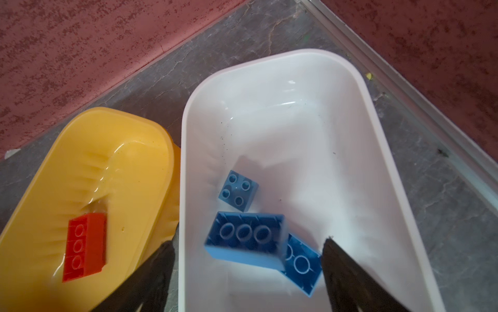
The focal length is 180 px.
Operator: Horizontally in the photo, is the path from the long blue brick at <245, 239> to the white tub at <350, 129> to the right or to the left?
Robot: right
Operator: Which direction, right or left, would a robot push the square blue brick at <236, 190> to get it to the white tub at <350, 129>?
Robot: right
Operator: Does the gripper undershoot the square blue brick at <236, 190> with its fingertips when it advances 10 centimeters in its pointing direction?
Robot: nope
